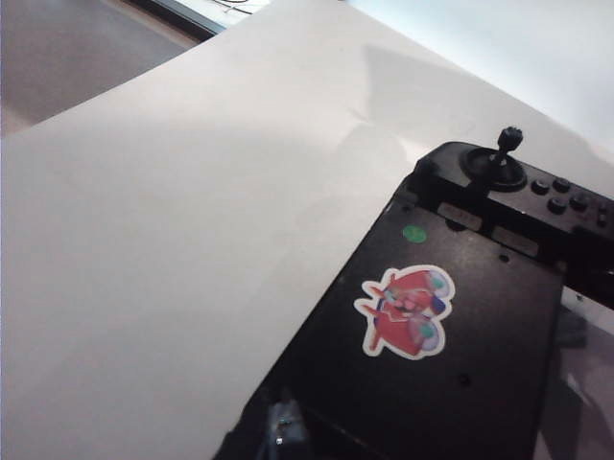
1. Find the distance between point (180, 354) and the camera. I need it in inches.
6.1
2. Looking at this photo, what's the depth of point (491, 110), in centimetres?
36.1
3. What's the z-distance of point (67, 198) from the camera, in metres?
0.183
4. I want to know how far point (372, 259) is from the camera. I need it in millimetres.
176
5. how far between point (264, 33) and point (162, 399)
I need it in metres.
0.276
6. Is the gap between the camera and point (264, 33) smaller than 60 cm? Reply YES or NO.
YES
